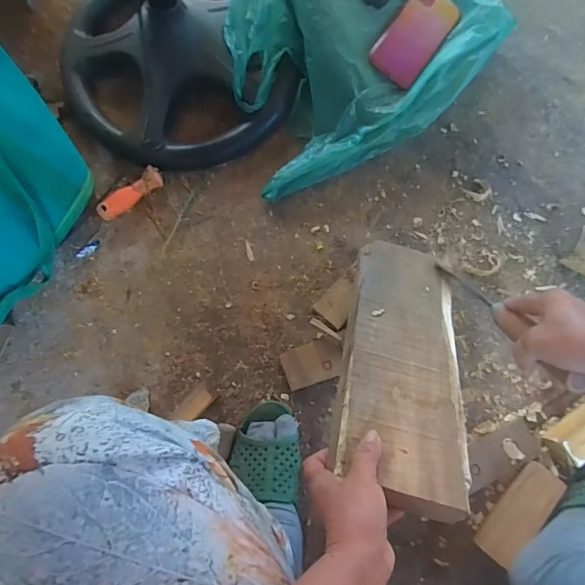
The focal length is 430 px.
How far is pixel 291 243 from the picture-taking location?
0.660 metres

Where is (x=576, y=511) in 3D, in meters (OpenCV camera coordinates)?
(0.356, 0.273, 0.534)

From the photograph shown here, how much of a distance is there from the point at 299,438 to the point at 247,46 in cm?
57.9

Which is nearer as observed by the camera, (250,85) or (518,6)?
(250,85)

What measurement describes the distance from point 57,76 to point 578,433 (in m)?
0.978

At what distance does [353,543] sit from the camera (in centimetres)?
31.4

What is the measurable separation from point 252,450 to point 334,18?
626 millimetres

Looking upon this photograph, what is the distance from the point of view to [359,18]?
0.622 metres

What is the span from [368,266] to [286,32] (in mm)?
404

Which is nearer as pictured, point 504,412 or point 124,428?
point 124,428

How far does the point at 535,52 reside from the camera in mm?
750

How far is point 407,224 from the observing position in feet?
2.192

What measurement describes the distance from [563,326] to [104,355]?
57.0 centimetres

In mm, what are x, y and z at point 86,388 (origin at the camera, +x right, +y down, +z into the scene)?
(-293, 137, 612)

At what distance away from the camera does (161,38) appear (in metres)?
0.624

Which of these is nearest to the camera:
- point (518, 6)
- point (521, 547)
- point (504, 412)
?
point (521, 547)

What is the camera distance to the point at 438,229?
2.182 feet

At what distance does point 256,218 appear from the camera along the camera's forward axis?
0.670 meters

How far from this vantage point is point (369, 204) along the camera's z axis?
2.215 feet

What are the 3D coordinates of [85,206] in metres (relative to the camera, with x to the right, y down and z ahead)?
(-0.316, -0.131, 0.652)

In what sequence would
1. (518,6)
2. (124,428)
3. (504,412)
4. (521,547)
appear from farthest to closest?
(518,6) > (504,412) > (521,547) > (124,428)

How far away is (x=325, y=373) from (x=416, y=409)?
0.180 meters

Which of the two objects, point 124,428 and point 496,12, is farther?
point 496,12
